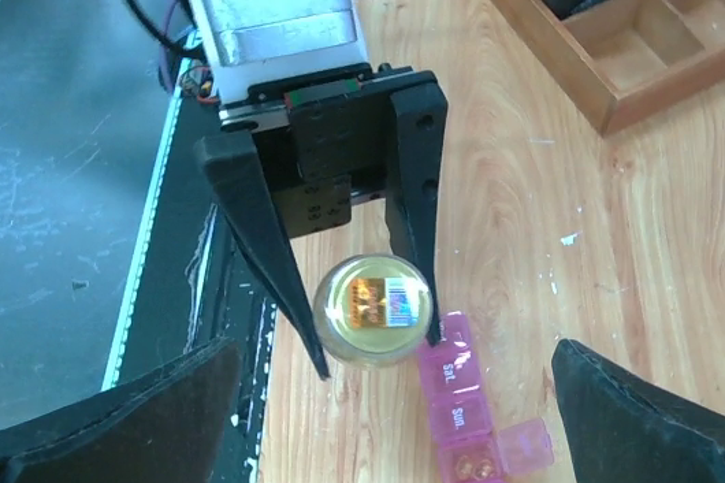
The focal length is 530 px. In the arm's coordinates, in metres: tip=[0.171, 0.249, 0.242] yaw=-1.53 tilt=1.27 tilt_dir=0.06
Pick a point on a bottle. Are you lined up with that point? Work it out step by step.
Bottle: pixel (374, 300)
Going straight down, the gripper lands at: (430, 446)
Offset right in the image ≈ -0.011 m
Offset up in the image ≈ 0.029 m
Image right, in the arm's axes = (cos(yaw), sin(yaw)) = (cos(-1.53), sin(-1.53)) = (0.041, -0.999)
Image up, in the arm's axes = (-sin(yaw), cos(yaw)) = (0.999, 0.041)
Move = offset right × image right + offset up × image up = -0.011 × (0.041, -0.999) + 0.029 × (0.999, 0.041) = (0.029, 0.012) m
New position = tip + move = (0.171, 0.249) + (0.029, 0.012) = (0.200, 0.261) m
Distance to move = √(0.029² + 0.012²) = 0.031 m
Lined up (within 0.02 m)? 0.031 ≥ 0.02, so no
